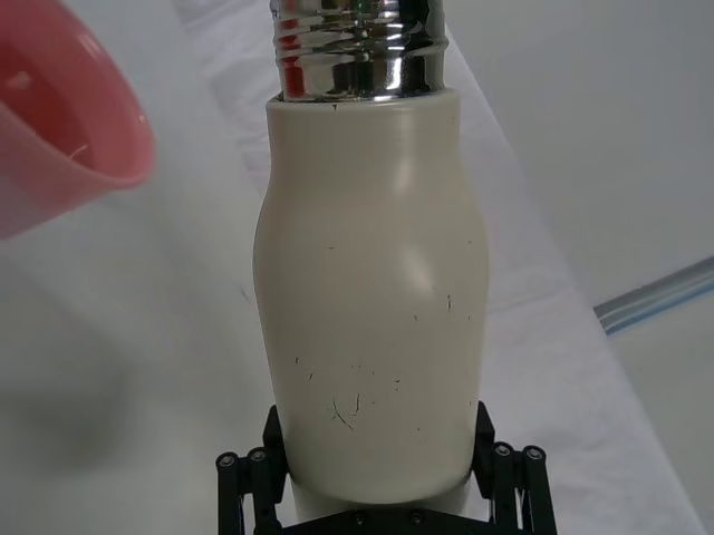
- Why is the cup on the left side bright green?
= It's pink, not green.
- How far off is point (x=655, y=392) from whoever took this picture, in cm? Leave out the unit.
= 73.4
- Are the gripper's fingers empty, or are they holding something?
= Holding a bottle.
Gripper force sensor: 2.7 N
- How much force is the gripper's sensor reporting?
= The gripper's force sensor reports 2.7 N.
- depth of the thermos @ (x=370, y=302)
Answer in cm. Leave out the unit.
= 10.4
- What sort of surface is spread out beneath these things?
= There is a white, cloth-like covering beneath them.
